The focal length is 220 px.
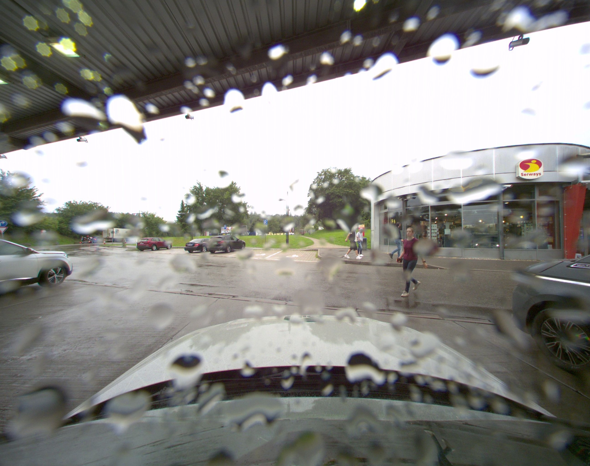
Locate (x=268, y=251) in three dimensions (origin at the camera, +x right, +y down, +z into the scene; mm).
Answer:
(-2904, 1805, 20648)

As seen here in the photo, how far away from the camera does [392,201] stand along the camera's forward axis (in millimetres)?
15900

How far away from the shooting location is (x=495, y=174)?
10.7 m

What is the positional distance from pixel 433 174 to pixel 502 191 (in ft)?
10.2

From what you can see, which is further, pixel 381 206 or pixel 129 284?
pixel 381 206

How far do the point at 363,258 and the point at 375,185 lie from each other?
710cm

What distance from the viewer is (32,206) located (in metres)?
40.1

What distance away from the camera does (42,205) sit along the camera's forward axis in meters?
44.2

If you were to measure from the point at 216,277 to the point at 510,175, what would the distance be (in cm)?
1401

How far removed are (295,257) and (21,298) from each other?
37.1 ft

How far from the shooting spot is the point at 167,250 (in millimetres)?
29166

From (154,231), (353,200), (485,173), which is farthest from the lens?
(154,231)

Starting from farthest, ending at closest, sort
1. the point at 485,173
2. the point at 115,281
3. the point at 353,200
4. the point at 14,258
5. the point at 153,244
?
the point at 353,200, the point at 153,244, the point at 485,173, the point at 115,281, the point at 14,258

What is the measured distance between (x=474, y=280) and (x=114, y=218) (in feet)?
309

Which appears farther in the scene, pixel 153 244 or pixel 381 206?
pixel 153 244

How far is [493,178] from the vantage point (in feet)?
35.3

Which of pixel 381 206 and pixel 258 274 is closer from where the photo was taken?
pixel 258 274

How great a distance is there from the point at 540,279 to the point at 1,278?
35.0 ft

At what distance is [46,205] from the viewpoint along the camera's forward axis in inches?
1744

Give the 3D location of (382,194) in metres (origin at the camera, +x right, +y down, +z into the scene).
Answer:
(5.82, -2.58, 15.36)

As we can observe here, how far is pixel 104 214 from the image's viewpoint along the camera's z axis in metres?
61.8

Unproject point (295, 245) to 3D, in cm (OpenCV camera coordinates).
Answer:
(-38, 153, 2428)

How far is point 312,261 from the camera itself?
12.3m
